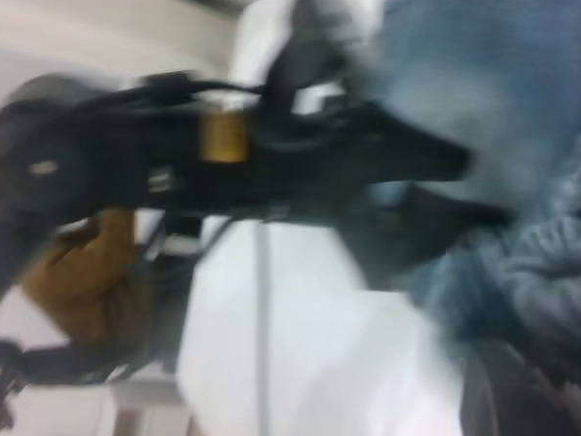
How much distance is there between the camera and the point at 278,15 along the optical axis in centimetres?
79.6

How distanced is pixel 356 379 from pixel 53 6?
0.710 m

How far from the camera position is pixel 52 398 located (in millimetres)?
3649

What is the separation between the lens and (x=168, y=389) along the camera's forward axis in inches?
141.12

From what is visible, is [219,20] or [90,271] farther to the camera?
[90,271]

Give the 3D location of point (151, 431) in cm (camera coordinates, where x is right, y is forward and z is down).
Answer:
(-83.5, 356.1, 128.4)

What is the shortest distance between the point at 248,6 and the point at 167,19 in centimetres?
12.7

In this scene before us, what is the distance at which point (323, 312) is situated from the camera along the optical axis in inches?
22.09

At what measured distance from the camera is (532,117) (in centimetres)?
35.5

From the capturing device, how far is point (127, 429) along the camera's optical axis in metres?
3.523

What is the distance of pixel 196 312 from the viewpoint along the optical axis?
3.022 ft

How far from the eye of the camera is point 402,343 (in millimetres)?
448

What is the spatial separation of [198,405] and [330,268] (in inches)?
15.47

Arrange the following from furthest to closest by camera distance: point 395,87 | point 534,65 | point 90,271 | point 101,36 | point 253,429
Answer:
point 90,271 → point 101,36 → point 253,429 → point 395,87 → point 534,65

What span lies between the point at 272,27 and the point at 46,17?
34.3 centimetres

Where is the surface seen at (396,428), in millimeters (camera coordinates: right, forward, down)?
(78, 439, 155)

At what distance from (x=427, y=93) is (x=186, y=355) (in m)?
0.631

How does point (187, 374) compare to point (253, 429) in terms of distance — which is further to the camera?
point (187, 374)

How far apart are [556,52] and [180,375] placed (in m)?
0.761

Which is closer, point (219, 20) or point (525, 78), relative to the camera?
point (525, 78)

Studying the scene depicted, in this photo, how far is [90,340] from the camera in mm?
2191

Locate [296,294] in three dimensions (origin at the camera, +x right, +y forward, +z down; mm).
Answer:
(6, 621, 80)

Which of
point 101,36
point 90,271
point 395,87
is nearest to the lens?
point 395,87
